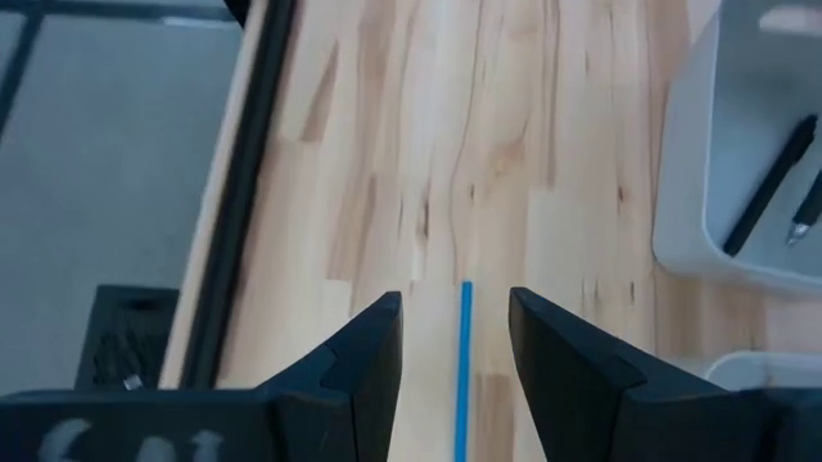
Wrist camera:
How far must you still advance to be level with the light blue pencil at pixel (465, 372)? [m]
around 0.156 metres
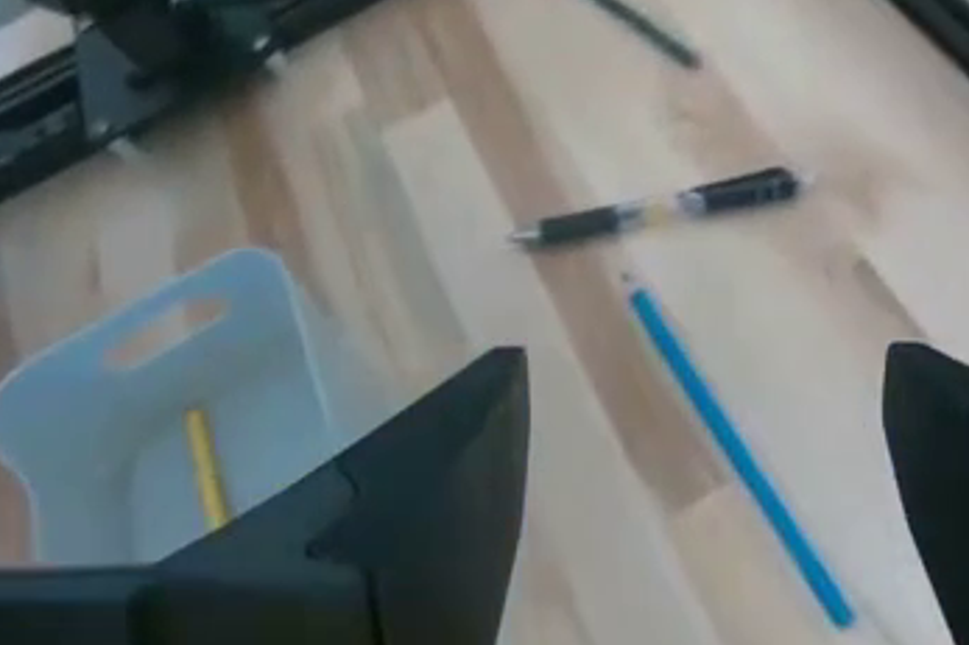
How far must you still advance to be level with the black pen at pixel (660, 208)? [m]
around 0.312 metres
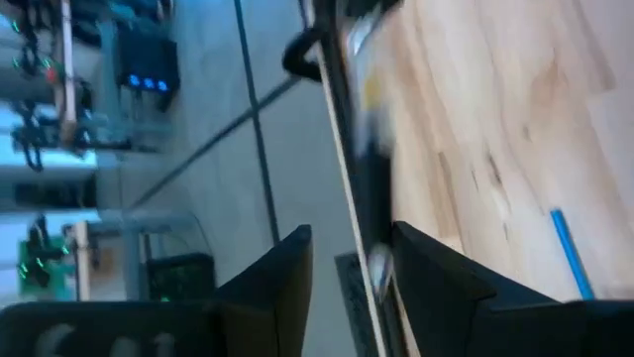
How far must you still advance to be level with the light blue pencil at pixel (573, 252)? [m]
around 0.133 metres
